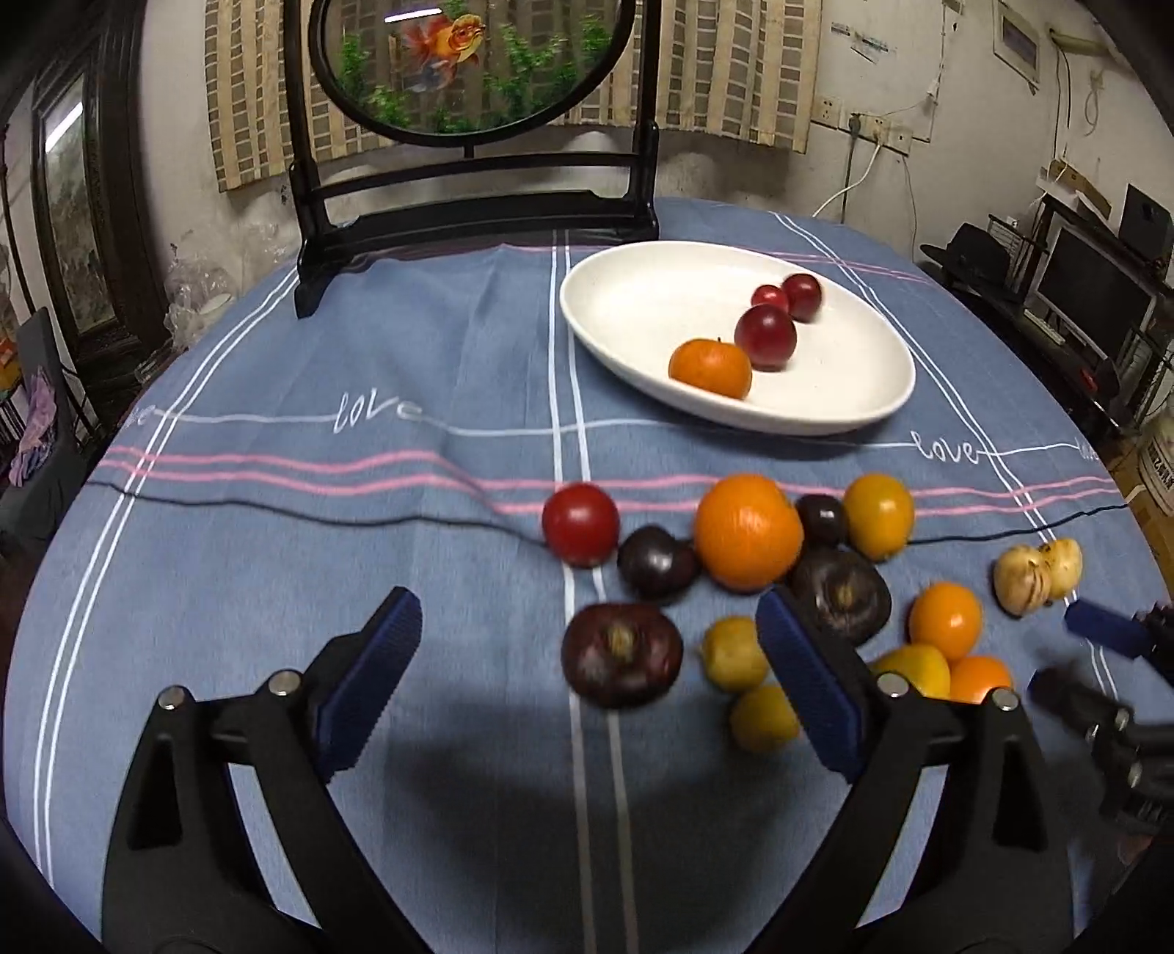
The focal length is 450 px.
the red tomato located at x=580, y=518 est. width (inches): 1.2
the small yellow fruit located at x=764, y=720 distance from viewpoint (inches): 4.7
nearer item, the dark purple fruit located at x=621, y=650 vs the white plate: dark purple fruit
